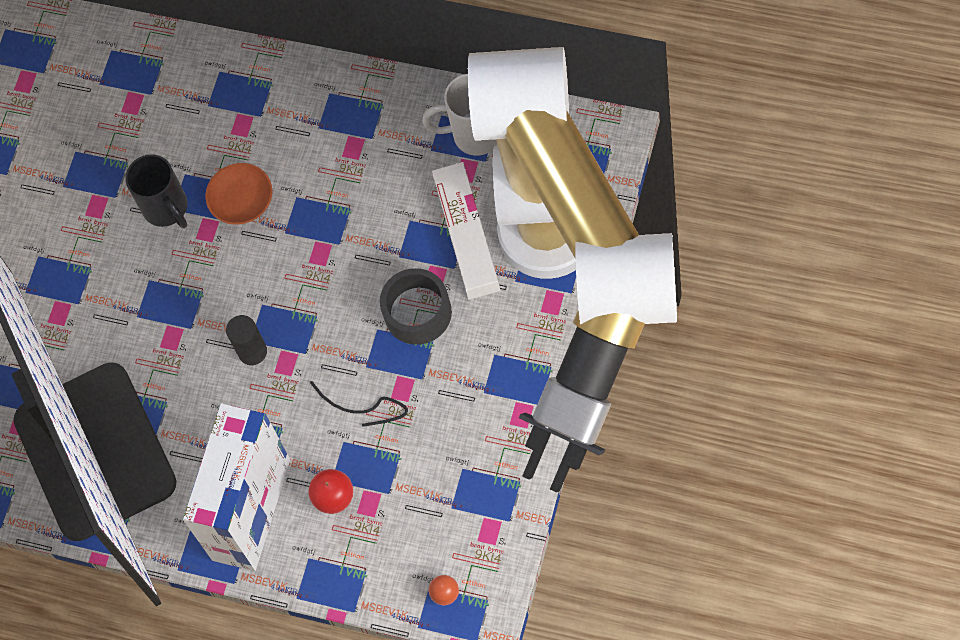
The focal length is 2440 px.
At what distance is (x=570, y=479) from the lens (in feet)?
13.214

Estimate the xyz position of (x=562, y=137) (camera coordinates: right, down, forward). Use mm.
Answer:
(98, -216, 2888)

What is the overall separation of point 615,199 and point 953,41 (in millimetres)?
1559

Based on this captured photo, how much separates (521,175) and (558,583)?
41.61 inches

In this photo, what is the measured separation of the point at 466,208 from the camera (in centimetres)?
338.9

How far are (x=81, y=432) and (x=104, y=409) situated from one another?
12.7 cm

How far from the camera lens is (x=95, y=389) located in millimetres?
3371

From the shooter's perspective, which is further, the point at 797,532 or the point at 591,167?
the point at 797,532

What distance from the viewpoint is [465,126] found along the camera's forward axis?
337.3cm

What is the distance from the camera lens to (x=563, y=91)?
2885mm

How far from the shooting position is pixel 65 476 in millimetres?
3328

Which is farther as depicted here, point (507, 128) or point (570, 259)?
point (570, 259)

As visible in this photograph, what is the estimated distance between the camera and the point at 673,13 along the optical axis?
4330 mm

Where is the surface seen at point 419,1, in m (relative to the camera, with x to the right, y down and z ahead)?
(-0.083, -0.438, 3.356)

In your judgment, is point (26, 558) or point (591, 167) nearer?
point (591, 167)

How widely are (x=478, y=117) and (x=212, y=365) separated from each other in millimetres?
674

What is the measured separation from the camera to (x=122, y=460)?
3328mm
